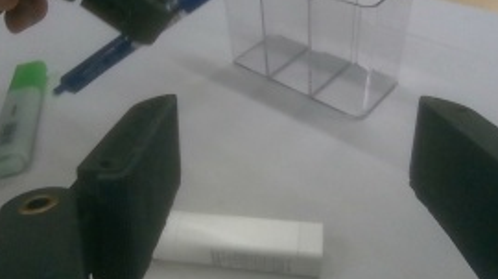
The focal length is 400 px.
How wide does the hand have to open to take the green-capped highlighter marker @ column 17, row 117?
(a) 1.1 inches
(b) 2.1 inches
(a)
